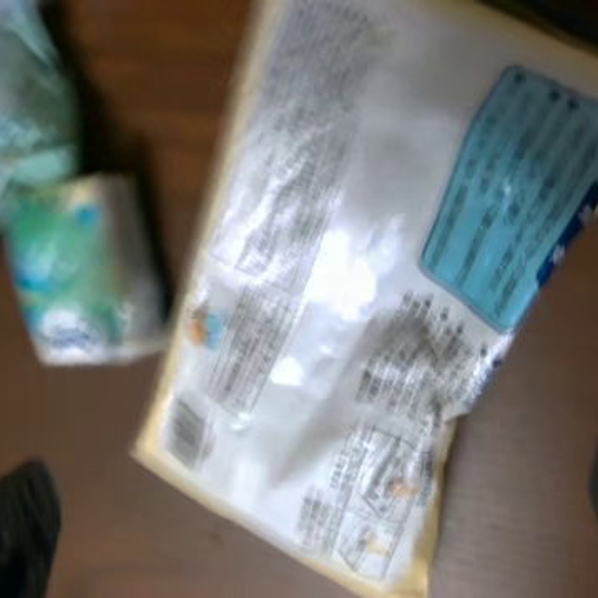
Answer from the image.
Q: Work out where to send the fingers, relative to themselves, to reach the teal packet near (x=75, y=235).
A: I'd say 8.9 centimetres left, 0.8 centimetres up and 12.2 centimetres forward.
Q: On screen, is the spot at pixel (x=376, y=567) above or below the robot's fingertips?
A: In the camera image, the spot at pixel (x=376, y=567) is below the robot's fingertips.
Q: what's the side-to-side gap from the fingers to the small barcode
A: 4.6 centimetres left, roughly.
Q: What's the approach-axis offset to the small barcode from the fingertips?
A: The small barcode: 8.8 centimetres.
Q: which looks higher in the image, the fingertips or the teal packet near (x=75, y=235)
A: The teal packet near (x=75, y=235) is higher in the image.
